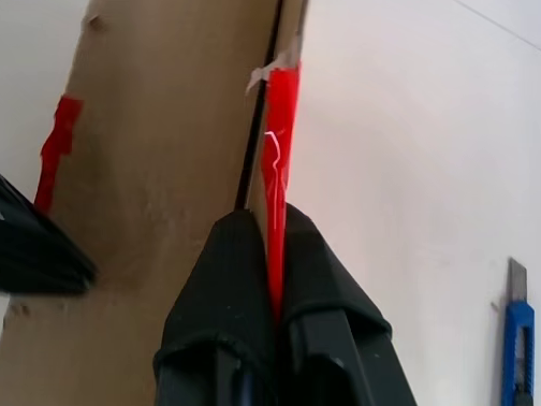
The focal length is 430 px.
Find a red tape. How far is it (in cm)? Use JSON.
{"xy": [56, 147], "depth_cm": 13.1}
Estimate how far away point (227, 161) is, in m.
0.12
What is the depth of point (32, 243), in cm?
10.1
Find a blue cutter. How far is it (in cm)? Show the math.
Position in the image: (518, 333)
Endpoints: (503, 351), (532, 351)
Size in the image = 532 - 503 = 29 px
Real size ≈ 1.6 cm
Distance = focal length · real size / size in the image = 430 · 1.6 / 29 = 23.7 cm
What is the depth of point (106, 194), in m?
0.12
